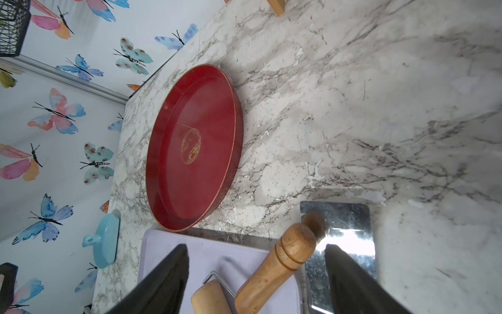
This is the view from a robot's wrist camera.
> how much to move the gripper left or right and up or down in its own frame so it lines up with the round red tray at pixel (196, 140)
Left by 0.115 m, down by 0.043 m.
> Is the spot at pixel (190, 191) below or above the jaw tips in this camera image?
Above.
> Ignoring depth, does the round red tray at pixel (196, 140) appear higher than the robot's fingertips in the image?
Yes.
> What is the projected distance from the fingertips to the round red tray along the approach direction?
0.265 m.
